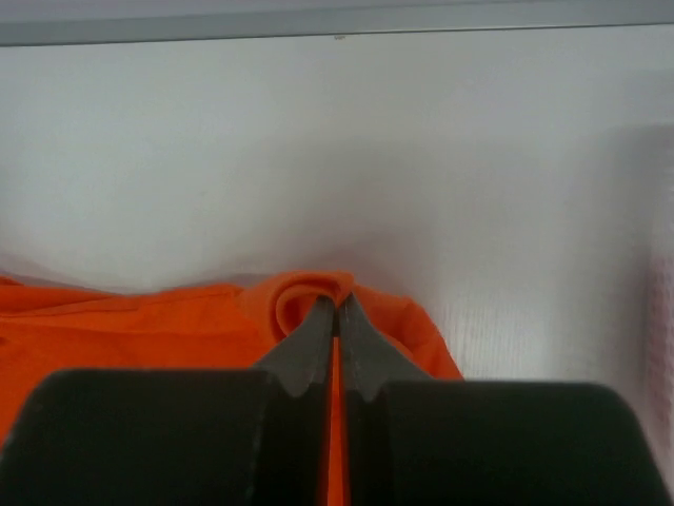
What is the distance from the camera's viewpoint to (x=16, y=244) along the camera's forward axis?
401 millimetres

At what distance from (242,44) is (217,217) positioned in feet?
0.527

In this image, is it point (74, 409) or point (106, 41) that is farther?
point (106, 41)

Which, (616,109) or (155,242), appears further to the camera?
(155,242)

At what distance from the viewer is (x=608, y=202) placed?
0.304 metres

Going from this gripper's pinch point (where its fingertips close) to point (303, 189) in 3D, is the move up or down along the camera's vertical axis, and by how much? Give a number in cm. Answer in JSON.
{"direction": "up", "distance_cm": 7.6}

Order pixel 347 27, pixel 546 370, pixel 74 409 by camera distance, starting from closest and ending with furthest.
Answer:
pixel 74 409, pixel 546 370, pixel 347 27

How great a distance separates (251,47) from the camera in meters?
0.371

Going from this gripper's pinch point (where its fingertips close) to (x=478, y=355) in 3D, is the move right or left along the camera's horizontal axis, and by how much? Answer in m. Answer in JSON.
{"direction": "right", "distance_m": 0.110}

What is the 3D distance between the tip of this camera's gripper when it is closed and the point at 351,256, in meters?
0.189

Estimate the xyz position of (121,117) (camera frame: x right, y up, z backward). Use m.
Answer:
(-0.208, 0.136, -0.392)

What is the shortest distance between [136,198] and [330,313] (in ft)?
1.066

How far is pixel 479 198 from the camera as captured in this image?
32.0 cm

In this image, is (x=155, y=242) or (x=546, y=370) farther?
(x=155, y=242)

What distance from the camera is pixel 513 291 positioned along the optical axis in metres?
0.313

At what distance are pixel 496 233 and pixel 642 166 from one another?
116 millimetres

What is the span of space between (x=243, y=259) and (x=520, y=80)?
26.9 cm

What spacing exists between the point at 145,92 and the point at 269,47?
0.127m

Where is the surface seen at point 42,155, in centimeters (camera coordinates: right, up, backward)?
(-29.4, 10.2, -40.4)

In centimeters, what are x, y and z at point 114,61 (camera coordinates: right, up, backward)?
(-22.0, 19.3, -39.9)

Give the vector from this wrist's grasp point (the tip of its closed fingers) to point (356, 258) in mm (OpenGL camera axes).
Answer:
(16, 17, -187)

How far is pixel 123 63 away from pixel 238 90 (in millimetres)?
127

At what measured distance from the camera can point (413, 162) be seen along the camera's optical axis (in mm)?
332

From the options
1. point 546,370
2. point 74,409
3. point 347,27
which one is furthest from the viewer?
point 347,27

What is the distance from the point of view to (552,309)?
0.307 meters

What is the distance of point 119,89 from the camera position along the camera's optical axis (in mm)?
395

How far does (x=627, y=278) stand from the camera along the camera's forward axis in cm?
29.9
